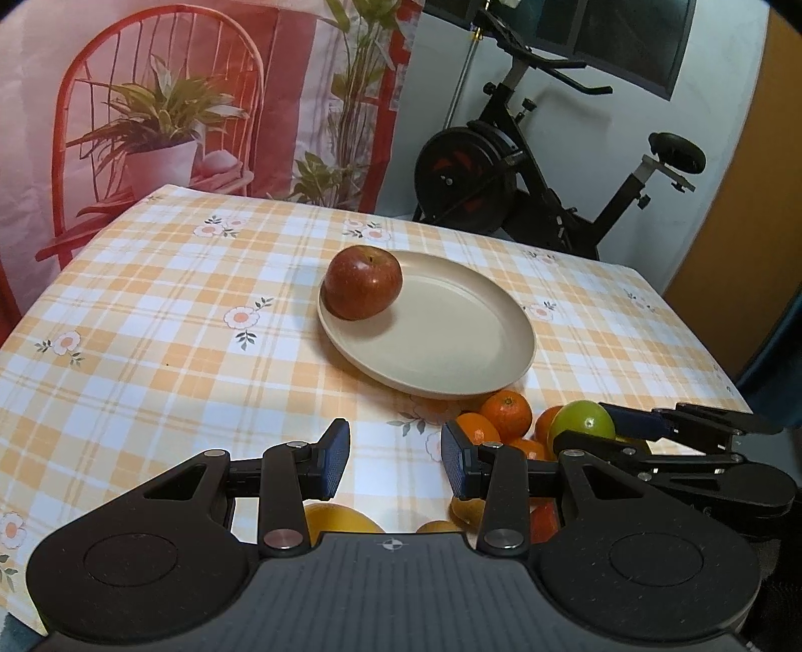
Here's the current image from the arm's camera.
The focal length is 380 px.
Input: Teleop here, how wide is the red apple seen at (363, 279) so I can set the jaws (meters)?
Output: 0.065 m.
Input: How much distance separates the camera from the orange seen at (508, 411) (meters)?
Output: 0.249 m.
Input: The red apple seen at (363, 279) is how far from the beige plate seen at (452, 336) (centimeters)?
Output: 10.0 cm.
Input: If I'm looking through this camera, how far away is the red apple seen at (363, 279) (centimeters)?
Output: 29.1 cm.
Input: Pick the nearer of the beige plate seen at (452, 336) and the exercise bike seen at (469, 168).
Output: The beige plate.
